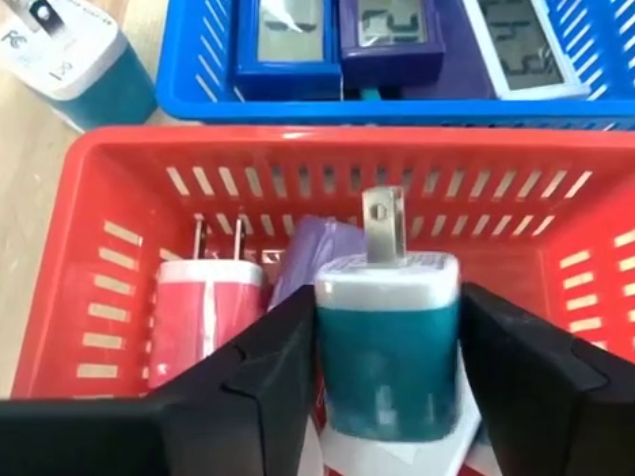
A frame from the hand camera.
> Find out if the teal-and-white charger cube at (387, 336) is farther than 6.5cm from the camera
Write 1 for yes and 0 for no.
1
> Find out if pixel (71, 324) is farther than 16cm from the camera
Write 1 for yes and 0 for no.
0
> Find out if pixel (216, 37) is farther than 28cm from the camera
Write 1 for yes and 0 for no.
0
